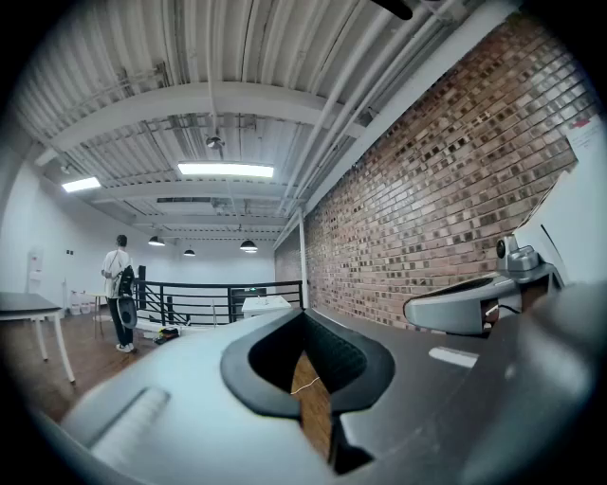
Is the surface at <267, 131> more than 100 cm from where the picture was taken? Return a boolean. true
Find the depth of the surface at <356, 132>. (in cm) about 135.1 cm
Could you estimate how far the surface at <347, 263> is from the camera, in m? about 1.721 m
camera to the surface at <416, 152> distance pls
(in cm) about 82.5 cm
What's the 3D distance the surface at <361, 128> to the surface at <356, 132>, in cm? about 7.9 cm
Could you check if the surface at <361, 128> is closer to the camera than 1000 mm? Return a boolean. false
